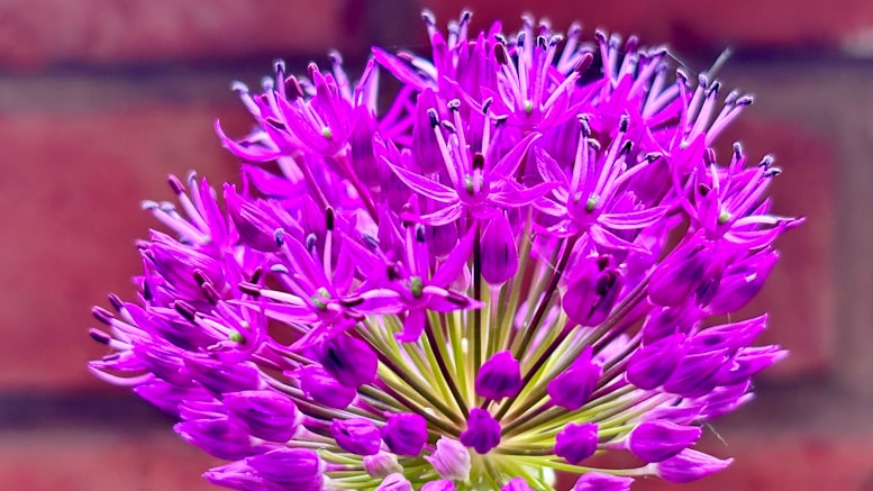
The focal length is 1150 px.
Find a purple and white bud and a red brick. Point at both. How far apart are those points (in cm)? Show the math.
Purple and white bud: pixel (274, 474), depth ~ 16.0 cm
Red brick: pixel (798, 245), depth ~ 27.6 cm
Gap across the image ~ 11.5 cm
Depth gap = 27.6 - 16.0 = 11.6 cm
Straight-line distance = sqrt(gap across the image**2 + depth gap**2) = sqrt(11.5**2 + 11.6**2) = 16.3 cm
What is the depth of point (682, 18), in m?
0.276
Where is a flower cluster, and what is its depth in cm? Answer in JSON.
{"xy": [462, 294], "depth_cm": 16.0}
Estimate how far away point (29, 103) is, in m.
0.281
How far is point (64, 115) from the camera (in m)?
0.282
